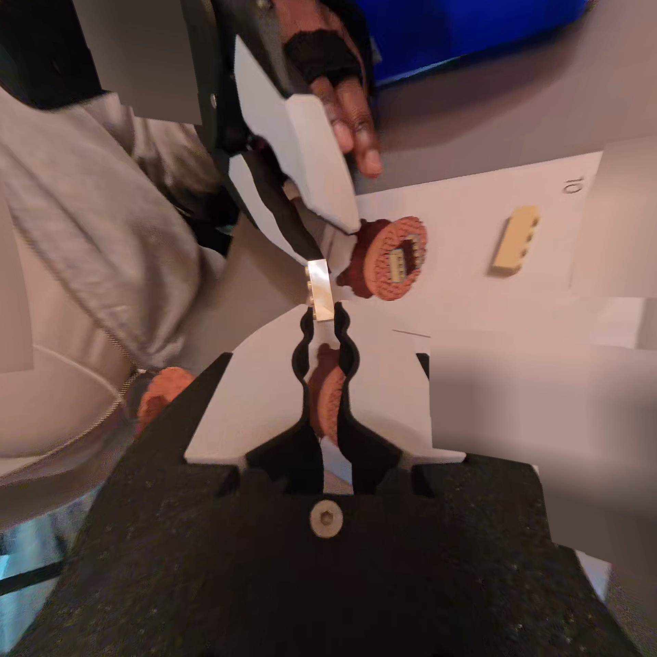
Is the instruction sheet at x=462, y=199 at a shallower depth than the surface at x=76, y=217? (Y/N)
Y
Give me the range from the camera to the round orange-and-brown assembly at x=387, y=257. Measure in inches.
It's roughly 7.3 inches from the lens.
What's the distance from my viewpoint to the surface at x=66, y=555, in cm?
It's roughly 174.1 centimetres from the lens.
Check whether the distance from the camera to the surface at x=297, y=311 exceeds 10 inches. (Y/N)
N
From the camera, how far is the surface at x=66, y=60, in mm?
122 millimetres or so.
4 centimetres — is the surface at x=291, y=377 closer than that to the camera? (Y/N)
N
